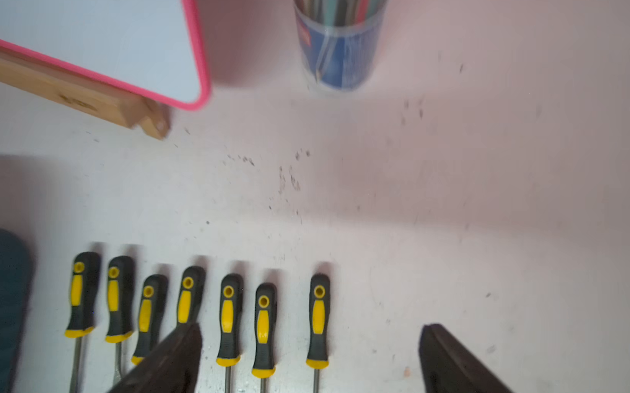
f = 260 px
Determine whether point 495,382 is positioned farther from the camera than point 543,63. (Y/N) Answer: N.
Could you tell me how far apart point 543,63 and point 495,382 really are? No need to be exact. Answer: 27 cm.
please estimate depth for point 607,122
No need to be exact. Answer: 21 cm.
Where along the depth axis is point 136,379, counting from the camera? No need to be exact. Answer: 7 cm.
Guess how far point 415,372 is from the lens. No need to be exact. Answer: 19 cm.
For this image, determine the depth of point 618,246. No need to be exact. Answer: 20 cm.
Estimate depth: point 549,371. No need to be exact. Answer: 18 cm.
